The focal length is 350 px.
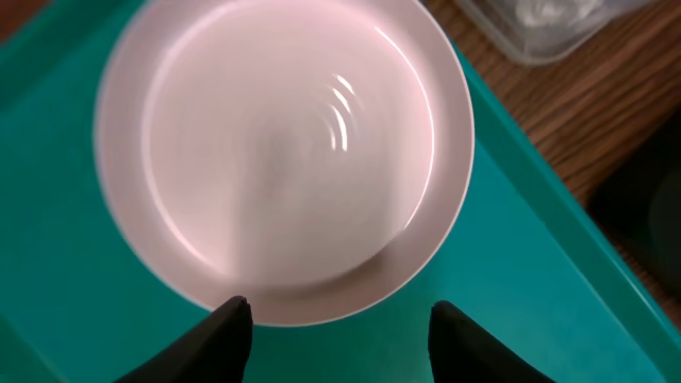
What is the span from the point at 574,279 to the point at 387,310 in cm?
10.7

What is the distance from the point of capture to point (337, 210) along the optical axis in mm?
185

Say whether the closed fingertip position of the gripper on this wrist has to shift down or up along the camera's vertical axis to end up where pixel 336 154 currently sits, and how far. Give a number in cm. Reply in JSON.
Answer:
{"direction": "up", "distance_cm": 5.4}

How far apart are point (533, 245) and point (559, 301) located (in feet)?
0.119

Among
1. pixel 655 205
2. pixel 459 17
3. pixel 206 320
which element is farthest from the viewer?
pixel 459 17

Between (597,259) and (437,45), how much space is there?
142 millimetres

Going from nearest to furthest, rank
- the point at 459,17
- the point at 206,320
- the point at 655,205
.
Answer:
the point at 206,320 → the point at 655,205 → the point at 459,17

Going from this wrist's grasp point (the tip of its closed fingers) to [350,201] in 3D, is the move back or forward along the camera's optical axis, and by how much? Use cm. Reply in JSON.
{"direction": "forward", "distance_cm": 8.9}

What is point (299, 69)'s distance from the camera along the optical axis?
0.179 metres

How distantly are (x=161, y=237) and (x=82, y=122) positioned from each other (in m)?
0.080

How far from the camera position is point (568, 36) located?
0.176 m

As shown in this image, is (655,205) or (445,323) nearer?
(445,323)

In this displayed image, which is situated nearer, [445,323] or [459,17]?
[445,323]

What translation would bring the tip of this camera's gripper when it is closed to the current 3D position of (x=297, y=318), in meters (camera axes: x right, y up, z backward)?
(-0.022, -0.032, -0.086)

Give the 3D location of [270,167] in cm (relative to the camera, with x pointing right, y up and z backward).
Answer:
(-3.8, 1.3, -18.5)

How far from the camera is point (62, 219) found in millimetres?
195

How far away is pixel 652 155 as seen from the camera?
17.9cm

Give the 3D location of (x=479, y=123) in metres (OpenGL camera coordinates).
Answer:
(0.073, 0.037, -0.183)

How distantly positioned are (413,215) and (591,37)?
0.138m

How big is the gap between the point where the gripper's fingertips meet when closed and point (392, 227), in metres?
0.093

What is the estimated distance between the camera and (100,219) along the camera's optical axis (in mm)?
195

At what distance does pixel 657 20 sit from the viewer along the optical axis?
18.6 cm

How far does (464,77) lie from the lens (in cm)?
17.5

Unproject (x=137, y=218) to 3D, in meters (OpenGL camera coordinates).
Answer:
(-0.108, -0.014, -0.182)

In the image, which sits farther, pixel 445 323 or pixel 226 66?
pixel 226 66

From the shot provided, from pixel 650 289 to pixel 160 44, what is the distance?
294 mm

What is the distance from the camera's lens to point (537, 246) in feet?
0.633
